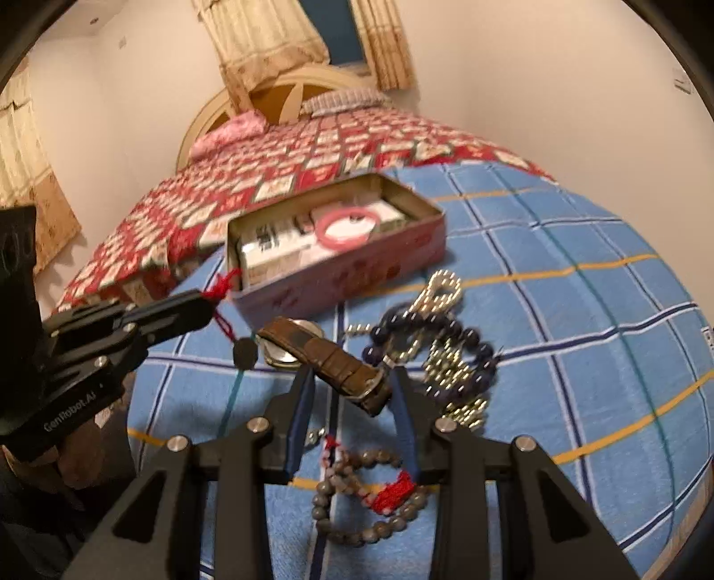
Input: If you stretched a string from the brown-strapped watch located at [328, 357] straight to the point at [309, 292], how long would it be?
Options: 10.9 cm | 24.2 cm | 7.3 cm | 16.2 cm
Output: 10.9 cm
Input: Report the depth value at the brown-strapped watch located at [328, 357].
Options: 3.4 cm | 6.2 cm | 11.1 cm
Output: 11.1 cm
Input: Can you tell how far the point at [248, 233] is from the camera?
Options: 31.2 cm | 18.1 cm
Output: 31.2 cm
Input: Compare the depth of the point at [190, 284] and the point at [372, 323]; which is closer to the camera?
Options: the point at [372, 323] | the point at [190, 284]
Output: the point at [372, 323]
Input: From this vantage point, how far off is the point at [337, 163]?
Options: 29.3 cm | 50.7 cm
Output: 50.7 cm
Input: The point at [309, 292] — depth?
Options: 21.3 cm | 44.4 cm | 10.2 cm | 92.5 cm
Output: 21.3 cm
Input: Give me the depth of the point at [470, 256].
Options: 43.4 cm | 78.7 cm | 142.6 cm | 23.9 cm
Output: 23.9 cm
